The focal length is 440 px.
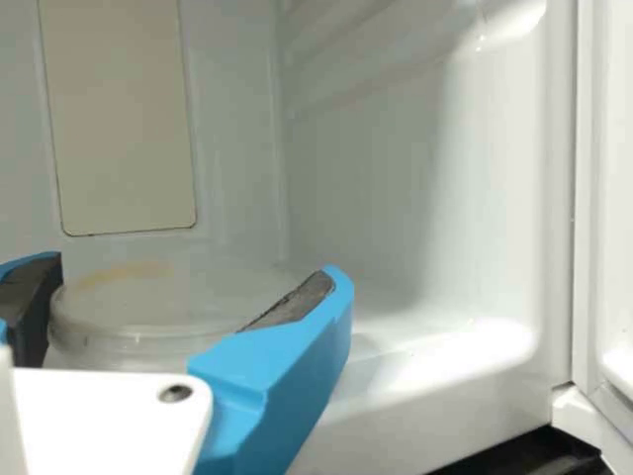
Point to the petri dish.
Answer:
[128, 322]

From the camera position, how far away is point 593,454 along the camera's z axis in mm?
161

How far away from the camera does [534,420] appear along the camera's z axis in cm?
16.5

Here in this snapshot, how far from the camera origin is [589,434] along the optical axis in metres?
0.157

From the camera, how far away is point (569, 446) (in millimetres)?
168

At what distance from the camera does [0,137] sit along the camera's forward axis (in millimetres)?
285

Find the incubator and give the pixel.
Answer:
(365, 178)

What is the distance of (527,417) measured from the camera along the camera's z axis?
16.3 centimetres
